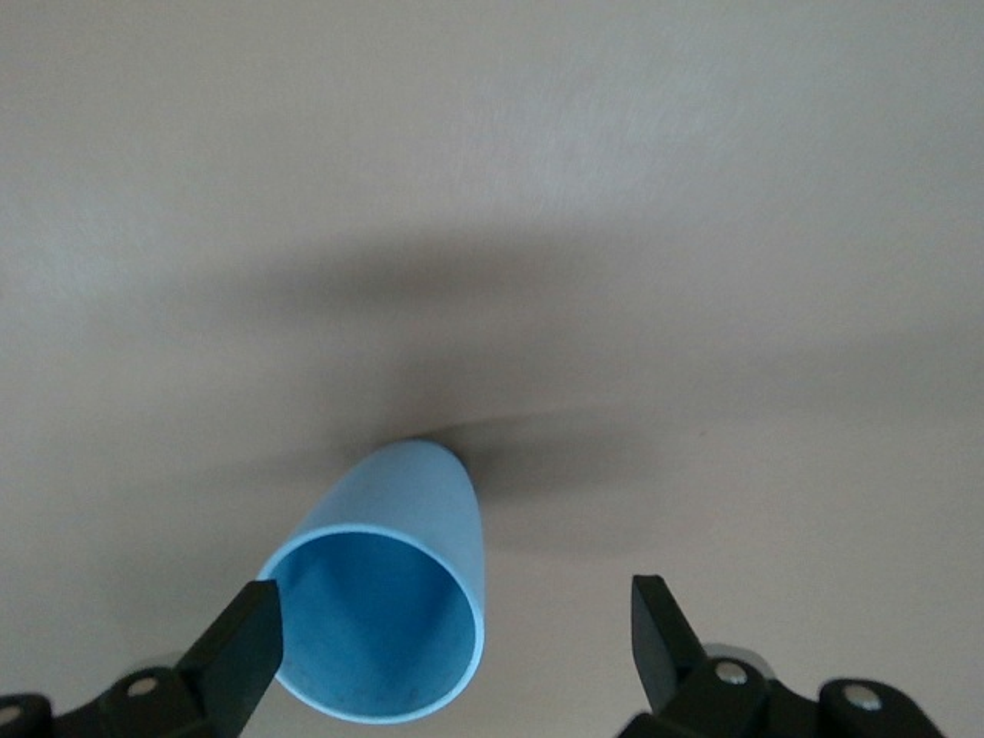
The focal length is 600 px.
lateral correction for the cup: left
